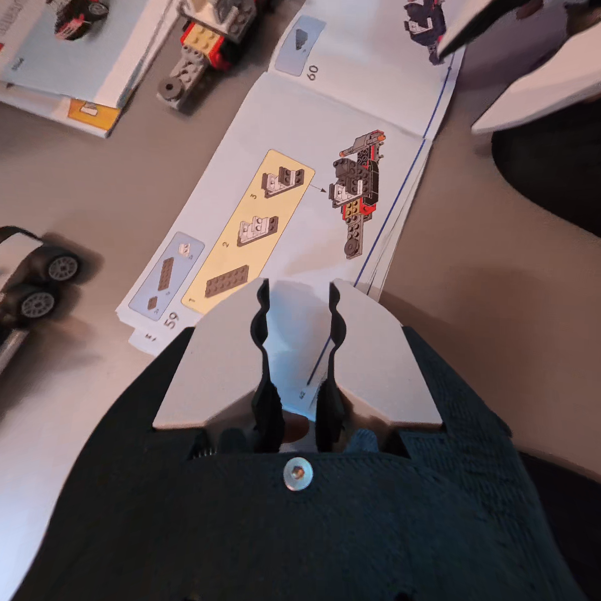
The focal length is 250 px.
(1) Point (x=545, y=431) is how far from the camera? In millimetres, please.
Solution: Its depth is about 141mm.
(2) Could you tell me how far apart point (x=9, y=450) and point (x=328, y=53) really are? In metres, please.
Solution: ~0.318m
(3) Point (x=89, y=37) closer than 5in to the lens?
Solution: no
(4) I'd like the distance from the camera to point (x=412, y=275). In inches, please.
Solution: Close to 6.2in.
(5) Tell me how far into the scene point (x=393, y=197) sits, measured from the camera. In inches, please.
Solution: Estimated at 6.5in.
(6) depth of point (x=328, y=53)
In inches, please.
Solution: Maybe 7.2in.
